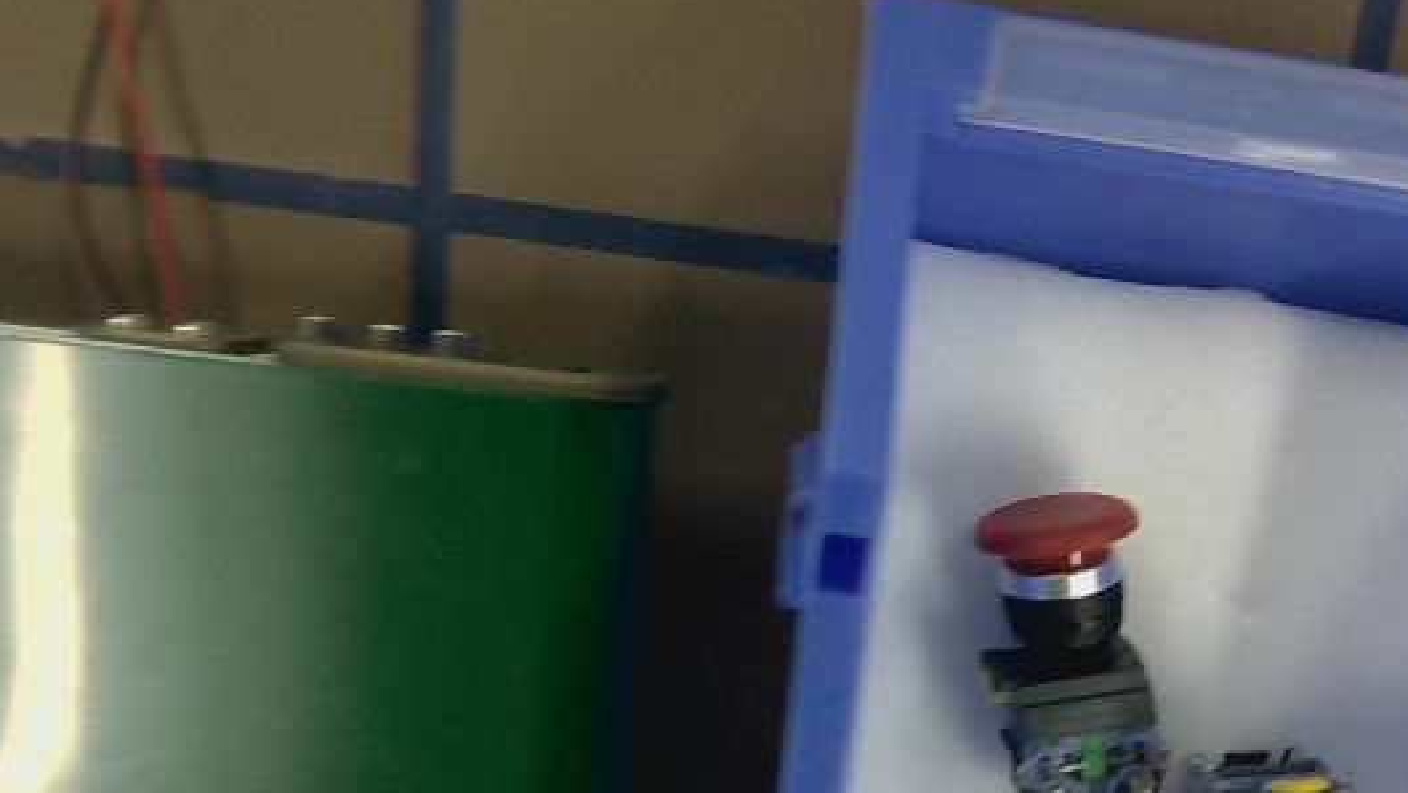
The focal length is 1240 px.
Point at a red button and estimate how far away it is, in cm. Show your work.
Location: (1060, 533)
Edge pixels: (975, 533), (1129, 533)
Size in the image = 1129 - 975 = 154 px
True size ≈ 3.6 cm
Distance = focal length × true size / size in the image = 1240 × 3.6 / 154 = 29.0 cm
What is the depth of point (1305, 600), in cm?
32.2
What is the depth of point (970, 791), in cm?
33.3
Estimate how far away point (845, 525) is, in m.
0.204
